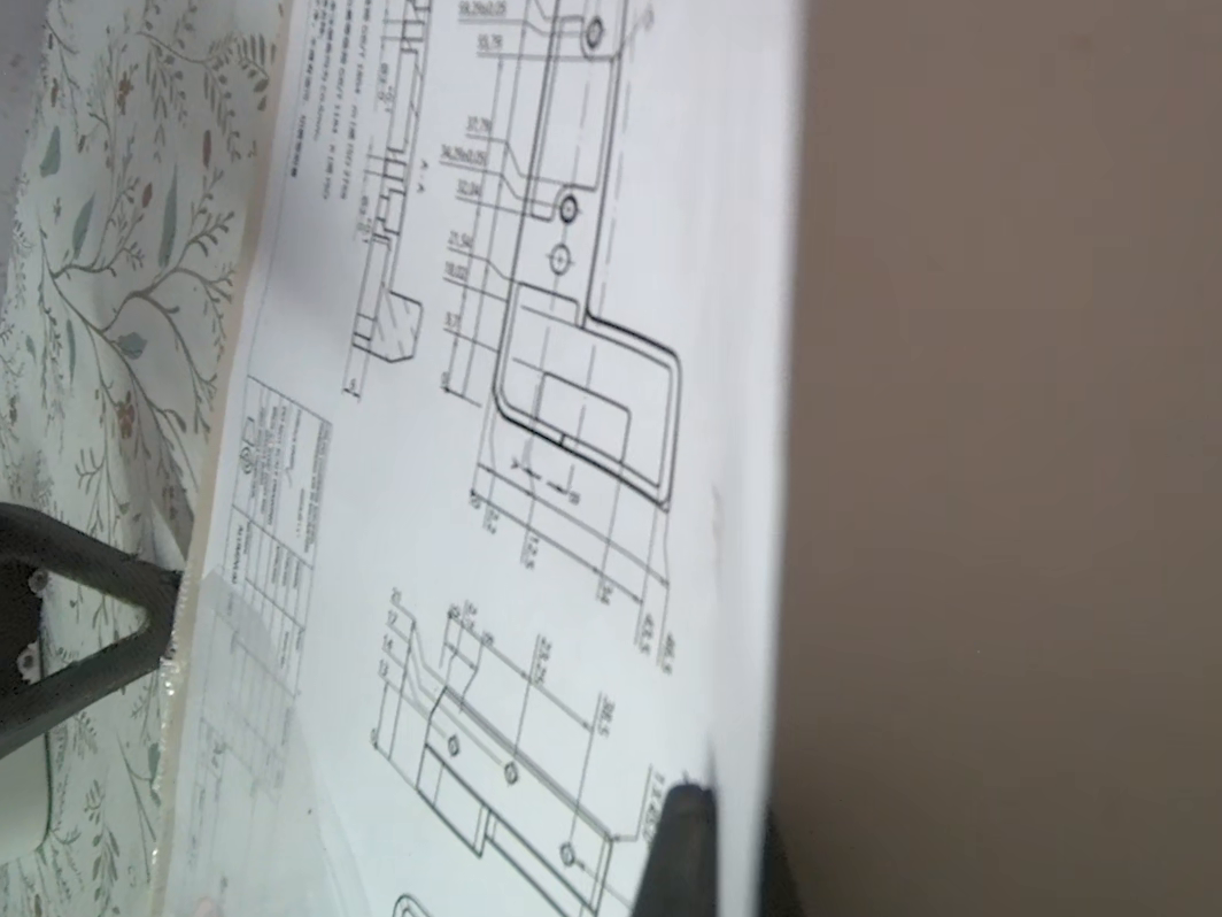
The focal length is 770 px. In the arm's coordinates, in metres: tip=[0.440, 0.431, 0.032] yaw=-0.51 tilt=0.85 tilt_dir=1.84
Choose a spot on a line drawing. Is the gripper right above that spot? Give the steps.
Line drawing: at (532, 293)
Going straight down, the gripper lands at: (722, 823)
Error right in the image ≈ -0.036 m
Error up in the image ≈ 0.068 m
Image right, in the arm's axes = (cos(yaw), sin(yaw)) = (cos(-0.51), sin(-0.51)) = (0.873, -0.488)
Image up, in the arm's axes = (-sin(yaw), cos(yaw)) = (0.488, 0.873)
Move = error right × image right + error up × image up = -0.036 × (0.873, -0.488) + 0.068 × (0.488, 0.873) = (0.002, 0.077) m
New position = tip + move = (0.440, 0.431) + (0.002, 0.077) = (0.442, 0.508) m
Distance to move = √(0.002² + 0.077²) = 0.077 m
Lined up (within 0.02 m)? 0.077 ≥ 0.02, so no
